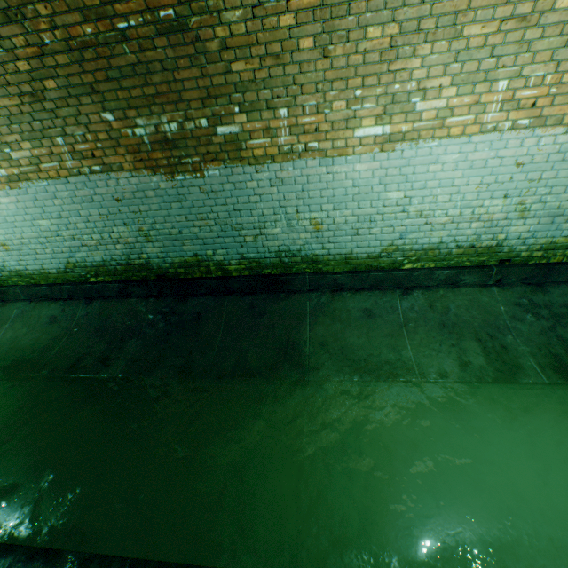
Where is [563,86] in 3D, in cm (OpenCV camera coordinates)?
(273, -193, 278)

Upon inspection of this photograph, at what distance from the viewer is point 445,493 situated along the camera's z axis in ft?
7.71

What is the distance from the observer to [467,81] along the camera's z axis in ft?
9.25

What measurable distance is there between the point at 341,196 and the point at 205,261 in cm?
220

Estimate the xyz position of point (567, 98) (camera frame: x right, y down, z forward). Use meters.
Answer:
(2.82, -1.84, 2.83)

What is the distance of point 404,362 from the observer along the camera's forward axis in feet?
11.0

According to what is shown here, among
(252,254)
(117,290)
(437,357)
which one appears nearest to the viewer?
(437,357)

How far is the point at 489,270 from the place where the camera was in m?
3.81

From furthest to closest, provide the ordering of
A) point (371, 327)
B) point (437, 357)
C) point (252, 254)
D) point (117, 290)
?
point (117, 290) > point (252, 254) > point (371, 327) > point (437, 357)

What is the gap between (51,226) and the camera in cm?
428

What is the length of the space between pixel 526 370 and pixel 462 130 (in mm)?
2694

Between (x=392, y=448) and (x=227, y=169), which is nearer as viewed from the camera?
(x=392, y=448)

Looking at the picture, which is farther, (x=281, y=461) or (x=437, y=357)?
(x=437, y=357)

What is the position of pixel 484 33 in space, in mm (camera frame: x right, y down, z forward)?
(1817, -2276, 2578)

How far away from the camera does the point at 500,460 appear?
8.23 ft

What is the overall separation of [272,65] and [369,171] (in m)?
1.53

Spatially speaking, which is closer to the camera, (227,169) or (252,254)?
(227,169)

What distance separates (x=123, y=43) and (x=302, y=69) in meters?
1.78

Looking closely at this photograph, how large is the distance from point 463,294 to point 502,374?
1137 mm

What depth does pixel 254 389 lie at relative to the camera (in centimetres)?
344

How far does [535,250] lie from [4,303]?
8.32 m

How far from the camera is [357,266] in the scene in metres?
4.11

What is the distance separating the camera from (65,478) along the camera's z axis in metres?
2.78
